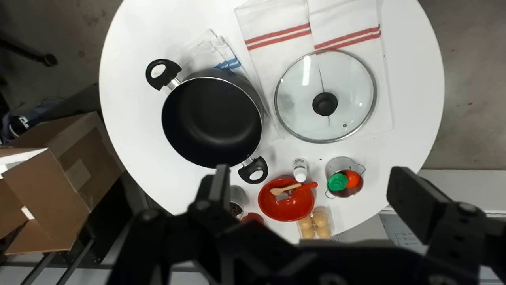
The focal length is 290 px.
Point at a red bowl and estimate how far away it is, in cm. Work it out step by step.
Pixel: (287, 204)
Edge pixels: (257, 199), (314, 199)
Apparent span = 314 - 257 = 57 px
True span ≈ 16.4 cm
Depth = focal length × true span / apparent span = 290 × 16.4 / 57 = 83.4 cm
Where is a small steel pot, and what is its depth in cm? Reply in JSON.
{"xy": [342, 164], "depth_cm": 79.3}
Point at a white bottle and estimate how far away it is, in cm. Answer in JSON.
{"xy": [301, 170], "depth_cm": 78.3}
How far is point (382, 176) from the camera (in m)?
0.833
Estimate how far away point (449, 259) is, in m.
0.083
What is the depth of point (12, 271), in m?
1.484
